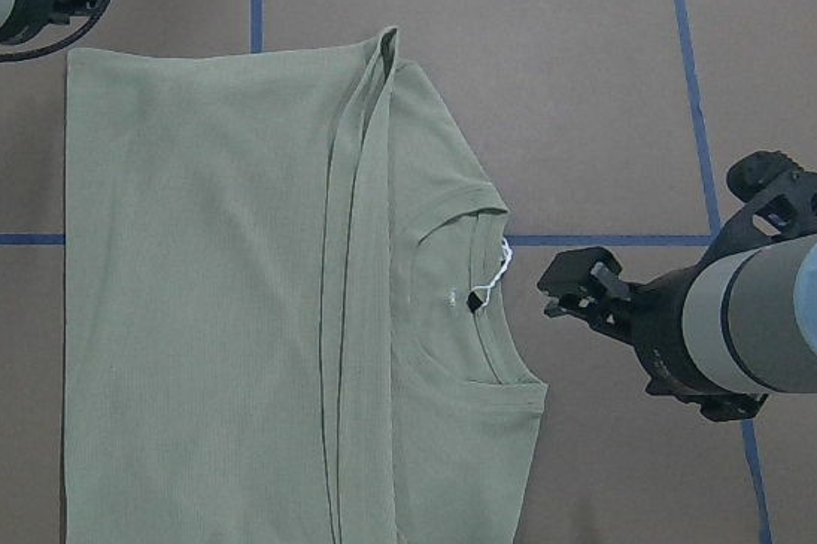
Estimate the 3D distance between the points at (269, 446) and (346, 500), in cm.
7.5
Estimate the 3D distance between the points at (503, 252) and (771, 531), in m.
0.307
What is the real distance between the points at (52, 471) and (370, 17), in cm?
51.5
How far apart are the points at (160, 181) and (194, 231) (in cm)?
5.4
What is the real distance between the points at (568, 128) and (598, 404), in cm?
26.0
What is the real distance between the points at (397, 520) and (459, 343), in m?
0.159
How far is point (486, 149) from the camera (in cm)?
93.0
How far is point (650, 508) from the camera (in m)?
0.820
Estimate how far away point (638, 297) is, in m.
0.614
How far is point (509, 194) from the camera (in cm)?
91.3
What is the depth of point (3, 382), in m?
0.853
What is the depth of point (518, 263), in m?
0.892
